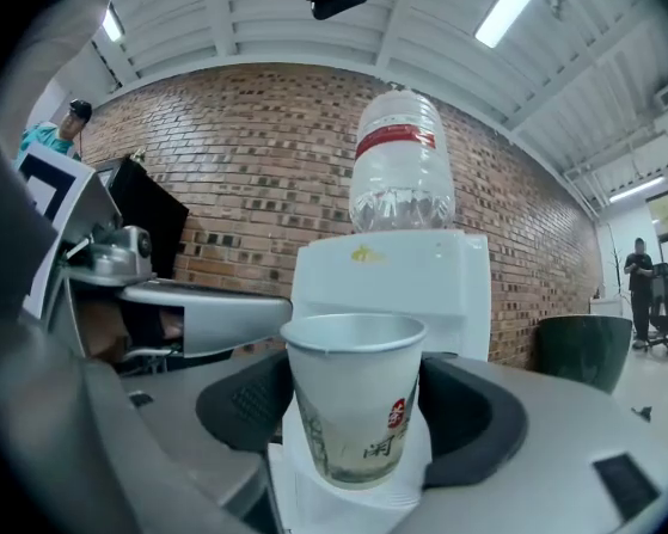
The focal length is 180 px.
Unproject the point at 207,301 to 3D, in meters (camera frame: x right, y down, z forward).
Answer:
(-0.069, 0.019, 0.088)

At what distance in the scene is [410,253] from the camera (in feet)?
0.691

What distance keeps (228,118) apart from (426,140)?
116.4cm

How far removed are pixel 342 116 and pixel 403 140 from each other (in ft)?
2.919

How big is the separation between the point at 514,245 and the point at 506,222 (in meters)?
0.176

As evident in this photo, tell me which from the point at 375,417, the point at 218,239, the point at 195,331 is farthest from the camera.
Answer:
the point at 218,239

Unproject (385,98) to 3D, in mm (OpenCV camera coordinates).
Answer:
(123, -444, 353)

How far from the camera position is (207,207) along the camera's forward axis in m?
0.740

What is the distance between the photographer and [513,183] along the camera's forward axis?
1.013m

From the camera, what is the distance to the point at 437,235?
0.641 feet

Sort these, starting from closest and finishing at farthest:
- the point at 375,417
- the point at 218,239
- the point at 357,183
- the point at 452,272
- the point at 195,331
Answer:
1. the point at 375,417
2. the point at 195,331
3. the point at 452,272
4. the point at 357,183
5. the point at 218,239

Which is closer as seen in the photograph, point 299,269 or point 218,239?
point 299,269

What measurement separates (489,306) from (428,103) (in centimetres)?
51.2

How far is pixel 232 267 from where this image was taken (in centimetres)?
71.6

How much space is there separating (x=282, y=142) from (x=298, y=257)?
2.729ft

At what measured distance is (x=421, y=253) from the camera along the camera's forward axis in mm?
203

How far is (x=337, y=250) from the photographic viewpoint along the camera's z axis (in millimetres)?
275

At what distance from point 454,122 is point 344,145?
1.072m

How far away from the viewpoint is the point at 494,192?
95.0 centimetres

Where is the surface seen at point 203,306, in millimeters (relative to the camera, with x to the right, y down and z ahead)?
(-70, 21, 87)

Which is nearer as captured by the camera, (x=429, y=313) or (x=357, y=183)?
(x=429, y=313)

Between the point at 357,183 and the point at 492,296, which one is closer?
the point at 357,183

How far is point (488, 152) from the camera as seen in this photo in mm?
1027
